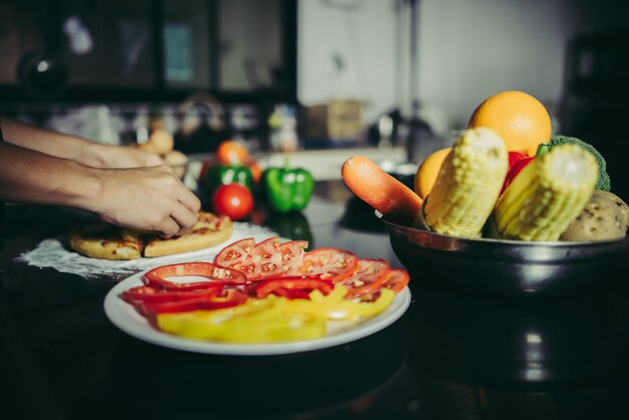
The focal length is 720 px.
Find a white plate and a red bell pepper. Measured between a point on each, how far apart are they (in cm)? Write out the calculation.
White plate: pixel (192, 345), depth ≈ 55.0 cm
Red bell pepper: pixel (190, 304), depth ≈ 60.3 cm
Offset across the image ≈ 2.6 cm
Depth offset = 60.3 − 55.0 = 5.3 cm
Total distance = √(offset across the image² + depth offset²) = √(2.6² + 5.3²) = 5.9 cm
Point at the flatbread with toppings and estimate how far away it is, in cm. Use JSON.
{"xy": [150, 241], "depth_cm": 91.5}
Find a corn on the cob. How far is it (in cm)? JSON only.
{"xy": [467, 185], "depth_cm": 60.2}
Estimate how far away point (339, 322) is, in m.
0.61
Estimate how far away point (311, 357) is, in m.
0.59
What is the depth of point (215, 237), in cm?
95.9
